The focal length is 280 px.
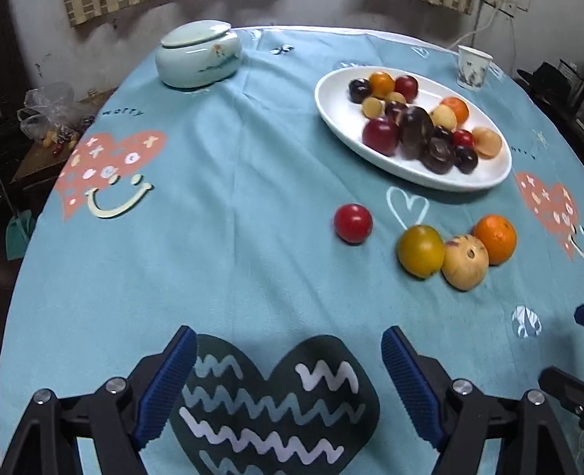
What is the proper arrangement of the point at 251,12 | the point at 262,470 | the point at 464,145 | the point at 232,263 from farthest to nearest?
the point at 251,12 > the point at 464,145 > the point at 232,263 > the point at 262,470

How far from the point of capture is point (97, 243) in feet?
0.69

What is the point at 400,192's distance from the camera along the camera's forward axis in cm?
24.8

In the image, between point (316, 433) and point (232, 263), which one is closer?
point (316, 433)

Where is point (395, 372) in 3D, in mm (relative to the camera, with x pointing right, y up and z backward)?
(41, -52, -97)

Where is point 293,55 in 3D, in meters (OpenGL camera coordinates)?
(0.003, 0.312, -0.414)

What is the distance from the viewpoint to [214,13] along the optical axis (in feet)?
2.58

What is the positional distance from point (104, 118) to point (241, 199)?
266 mm

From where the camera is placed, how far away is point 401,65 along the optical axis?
1.406ft

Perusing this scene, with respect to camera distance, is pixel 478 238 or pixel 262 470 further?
pixel 478 238

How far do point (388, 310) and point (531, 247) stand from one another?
201 millimetres

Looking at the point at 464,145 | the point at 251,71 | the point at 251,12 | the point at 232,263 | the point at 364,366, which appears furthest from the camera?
the point at 251,12

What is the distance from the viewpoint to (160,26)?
0.78 m

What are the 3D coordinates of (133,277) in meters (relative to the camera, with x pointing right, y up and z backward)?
(-0.126, -0.030, -0.198)

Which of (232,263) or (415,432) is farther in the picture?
(232,263)

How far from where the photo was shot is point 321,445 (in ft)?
0.46

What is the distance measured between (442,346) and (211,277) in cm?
18.0

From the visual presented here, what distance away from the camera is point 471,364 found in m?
0.17

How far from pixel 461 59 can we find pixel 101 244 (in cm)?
62.4

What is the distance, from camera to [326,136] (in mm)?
292

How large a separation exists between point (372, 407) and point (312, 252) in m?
0.12

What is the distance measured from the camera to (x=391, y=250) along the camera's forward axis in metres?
0.22

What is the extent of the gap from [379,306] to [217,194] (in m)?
0.16
